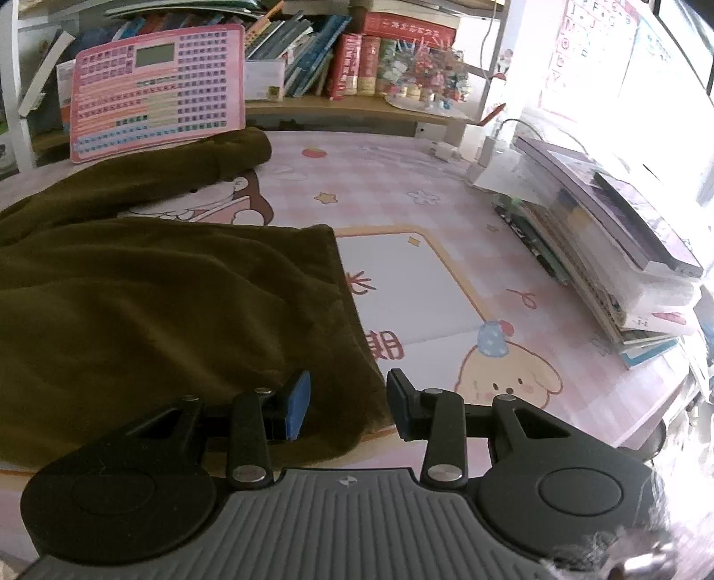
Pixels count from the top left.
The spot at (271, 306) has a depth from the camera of 0.221 metres.
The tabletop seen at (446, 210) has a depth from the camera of 0.382 metres.
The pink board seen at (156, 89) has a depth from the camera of 0.394 metres.
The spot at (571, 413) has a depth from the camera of 0.199 metres.
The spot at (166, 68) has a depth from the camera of 0.387 metres.
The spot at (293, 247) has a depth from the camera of 0.264 metres.
